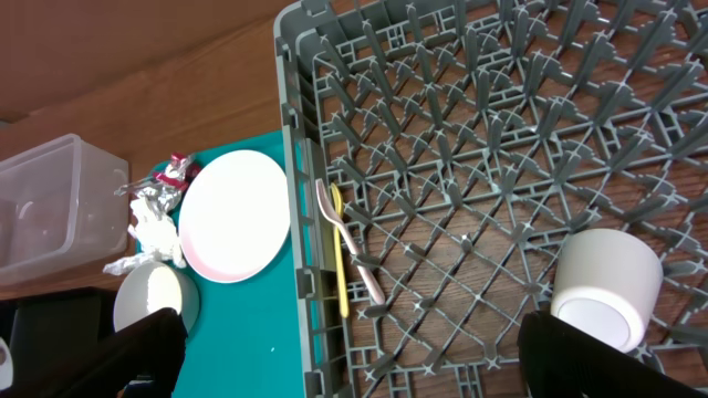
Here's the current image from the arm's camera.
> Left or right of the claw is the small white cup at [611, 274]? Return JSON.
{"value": "right"}
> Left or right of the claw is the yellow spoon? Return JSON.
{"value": "left"}
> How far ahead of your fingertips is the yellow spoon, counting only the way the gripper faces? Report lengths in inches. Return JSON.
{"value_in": 13}
